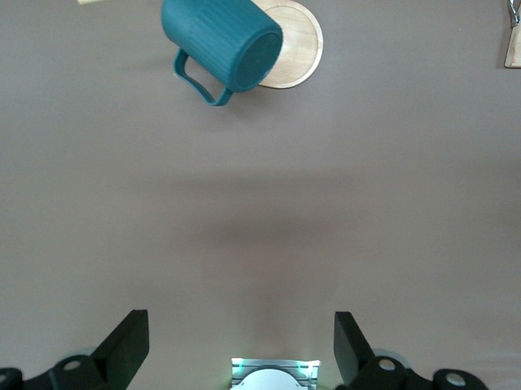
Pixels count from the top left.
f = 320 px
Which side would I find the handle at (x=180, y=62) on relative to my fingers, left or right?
left
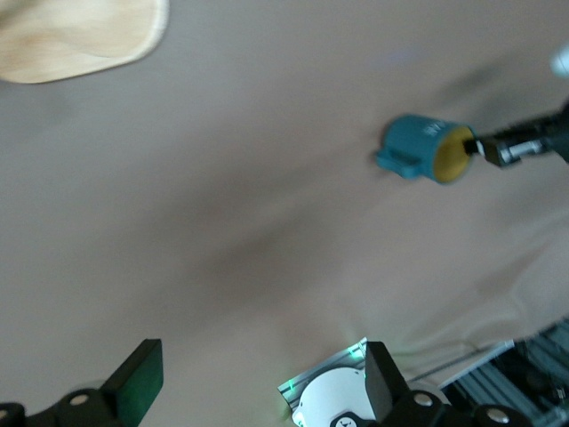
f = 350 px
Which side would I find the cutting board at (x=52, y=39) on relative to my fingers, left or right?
left
